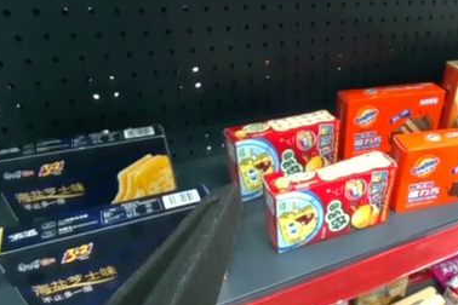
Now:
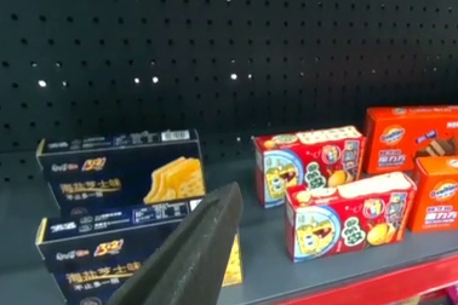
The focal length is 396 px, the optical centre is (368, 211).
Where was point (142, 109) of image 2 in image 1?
[99, 108]
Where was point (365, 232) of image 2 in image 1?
[349, 216]
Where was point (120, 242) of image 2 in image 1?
[90, 246]
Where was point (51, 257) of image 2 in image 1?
[12, 269]
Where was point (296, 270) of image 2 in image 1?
[281, 261]
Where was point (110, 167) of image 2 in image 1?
[70, 171]
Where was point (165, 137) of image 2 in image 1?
[128, 134]
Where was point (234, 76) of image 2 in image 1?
[196, 68]
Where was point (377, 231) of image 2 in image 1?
[361, 213]
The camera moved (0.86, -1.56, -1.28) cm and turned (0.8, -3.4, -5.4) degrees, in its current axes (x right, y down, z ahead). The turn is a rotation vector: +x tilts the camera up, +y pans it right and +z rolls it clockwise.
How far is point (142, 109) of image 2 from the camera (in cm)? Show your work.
Same point in image 1: (99, 108)
Lens distortion: small
Corrected for the turn = (99, 108) rotated by (-0.8, 3.4, 5.4) degrees = (143, 95)
Parallax in y = 95 − 109 = -14 px
Pixels from centre = 95 − 211 = -116 px
Depth = (focal length × move down − pixels from centre × move ahead) / parallax = (396 × (-1.56) − (-116) × (-1.28)) / (-14) = (-617.76 − 148.48) / (-14) = -766.24 / (-14) = 54.7 cm
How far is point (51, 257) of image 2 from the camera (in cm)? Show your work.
Same point in image 1: (12, 269)
Lens distortion: too large to triangulate
Depth by eye ≈ 33.4 cm
